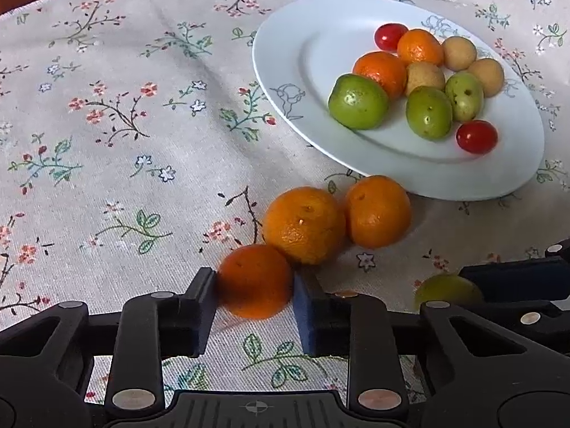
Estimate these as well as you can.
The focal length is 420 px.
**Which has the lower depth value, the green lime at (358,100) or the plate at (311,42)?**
The green lime

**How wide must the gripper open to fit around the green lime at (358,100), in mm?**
~31 millimetres

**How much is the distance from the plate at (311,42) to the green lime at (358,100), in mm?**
~87 millimetres

